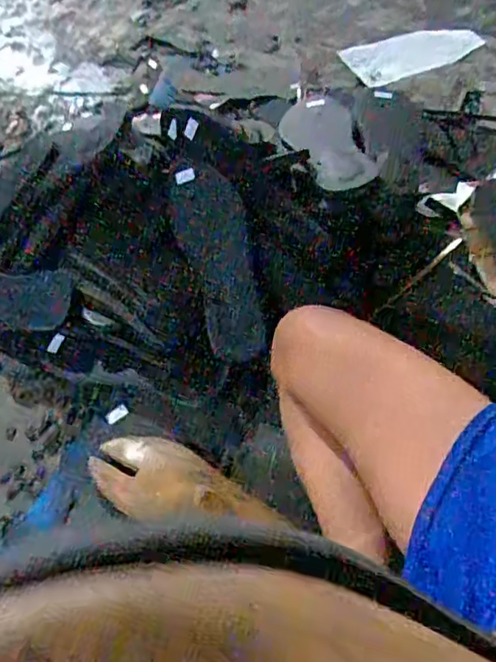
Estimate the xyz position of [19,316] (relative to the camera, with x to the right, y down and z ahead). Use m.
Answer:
(-0.279, -0.020, 0.727)

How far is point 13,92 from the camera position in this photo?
1025mm

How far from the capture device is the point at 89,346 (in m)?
0.713

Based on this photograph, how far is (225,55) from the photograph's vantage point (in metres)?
1.039

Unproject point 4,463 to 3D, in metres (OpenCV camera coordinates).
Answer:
(-0.275, 0.149, 0.684)

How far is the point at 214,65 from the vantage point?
1029 mm

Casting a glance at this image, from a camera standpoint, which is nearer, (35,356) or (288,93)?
(35,356)

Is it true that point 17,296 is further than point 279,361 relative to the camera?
Yes

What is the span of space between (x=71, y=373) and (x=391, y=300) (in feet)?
1.306

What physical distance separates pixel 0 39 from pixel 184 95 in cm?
39.0

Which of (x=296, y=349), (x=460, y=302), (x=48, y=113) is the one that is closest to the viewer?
(x=296, y=349)

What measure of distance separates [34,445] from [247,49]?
0.838 metres

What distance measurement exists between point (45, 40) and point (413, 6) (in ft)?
2.182

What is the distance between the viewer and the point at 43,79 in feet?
3.337

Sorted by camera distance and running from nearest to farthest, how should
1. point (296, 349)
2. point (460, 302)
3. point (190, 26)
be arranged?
1. point (296, 349)
2. point (460, 302)
3. point (190, 26)

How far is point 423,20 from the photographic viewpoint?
99.1 centimetres

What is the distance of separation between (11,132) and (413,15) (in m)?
0.713

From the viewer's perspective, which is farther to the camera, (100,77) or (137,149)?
(100,77)

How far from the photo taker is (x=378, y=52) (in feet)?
3.446

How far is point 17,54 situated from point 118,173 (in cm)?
53.3

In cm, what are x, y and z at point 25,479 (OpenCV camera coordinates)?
(-25.1, 16.7, 68.2)

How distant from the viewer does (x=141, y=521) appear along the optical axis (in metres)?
0.599

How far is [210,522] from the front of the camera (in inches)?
22.77
